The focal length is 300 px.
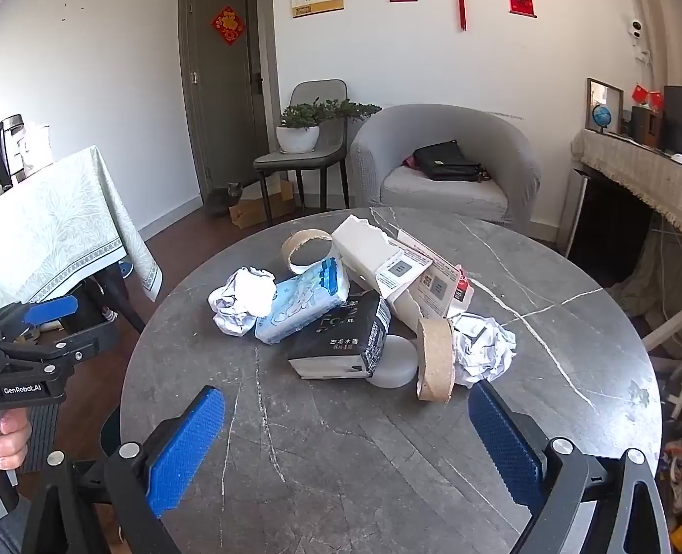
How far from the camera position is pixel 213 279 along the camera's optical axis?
30.9 centimetres

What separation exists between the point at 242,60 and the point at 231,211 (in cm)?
159.2

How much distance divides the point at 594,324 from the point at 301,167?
1311mm

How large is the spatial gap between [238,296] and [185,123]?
7.861ft

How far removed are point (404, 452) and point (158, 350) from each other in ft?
0.686

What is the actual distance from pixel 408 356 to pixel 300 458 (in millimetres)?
96

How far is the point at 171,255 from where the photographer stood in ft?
5.191

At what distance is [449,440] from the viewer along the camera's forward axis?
147mm

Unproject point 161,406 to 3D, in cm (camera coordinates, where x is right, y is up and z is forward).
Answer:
(-12.8, -8.9, 17.3)

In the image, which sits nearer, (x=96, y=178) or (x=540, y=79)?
(x=96, y=178)

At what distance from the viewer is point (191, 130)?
1.996 metres

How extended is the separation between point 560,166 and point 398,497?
1745 mm

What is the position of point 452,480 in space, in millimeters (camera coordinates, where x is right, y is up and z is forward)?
(59, -106, 125)

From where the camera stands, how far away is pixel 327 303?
200mm

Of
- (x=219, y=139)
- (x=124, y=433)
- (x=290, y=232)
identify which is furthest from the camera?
(x=219, y=139)

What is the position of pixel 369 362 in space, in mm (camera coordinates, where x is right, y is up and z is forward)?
(16, -50, 172)

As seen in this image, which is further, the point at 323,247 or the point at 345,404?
the point at 323,247

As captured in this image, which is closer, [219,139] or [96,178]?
[96,178]

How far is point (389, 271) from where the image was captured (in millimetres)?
232

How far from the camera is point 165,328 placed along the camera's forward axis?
0.245 m

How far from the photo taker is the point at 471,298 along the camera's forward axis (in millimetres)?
255

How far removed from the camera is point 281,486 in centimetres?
13.0

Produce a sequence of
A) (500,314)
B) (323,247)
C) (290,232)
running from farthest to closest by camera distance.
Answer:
(290,232) → (323,247) → (500,314)
